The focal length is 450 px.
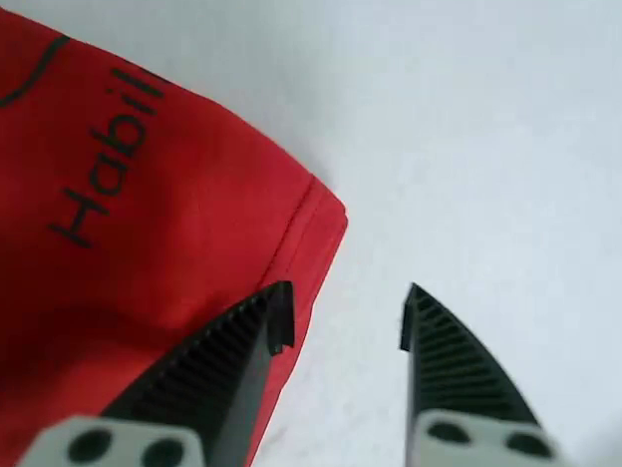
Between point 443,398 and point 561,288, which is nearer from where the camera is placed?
point 443,398

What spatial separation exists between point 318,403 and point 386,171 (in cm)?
10.6

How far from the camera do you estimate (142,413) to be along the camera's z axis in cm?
8.2

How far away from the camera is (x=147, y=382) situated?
90mm

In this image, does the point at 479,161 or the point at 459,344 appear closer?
the point at 459,344

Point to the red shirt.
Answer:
[140,242]

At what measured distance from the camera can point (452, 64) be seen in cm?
19.2

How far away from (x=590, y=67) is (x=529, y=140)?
45mm

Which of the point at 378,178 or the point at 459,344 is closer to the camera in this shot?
the point at 459,344

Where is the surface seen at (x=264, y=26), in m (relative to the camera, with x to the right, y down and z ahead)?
(-0.018, -0.081, 0.178)

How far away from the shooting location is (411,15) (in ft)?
0.614

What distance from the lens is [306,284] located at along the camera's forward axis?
17.4 centimetres

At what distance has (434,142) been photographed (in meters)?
0.194

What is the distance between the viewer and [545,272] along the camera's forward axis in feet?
0.688

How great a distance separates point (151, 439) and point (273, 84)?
0.143 meters

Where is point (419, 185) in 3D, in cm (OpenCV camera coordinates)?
(4.7, -2.1, 19.5)

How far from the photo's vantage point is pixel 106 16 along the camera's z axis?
16.8 centimetres

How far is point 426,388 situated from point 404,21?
0.155 metres
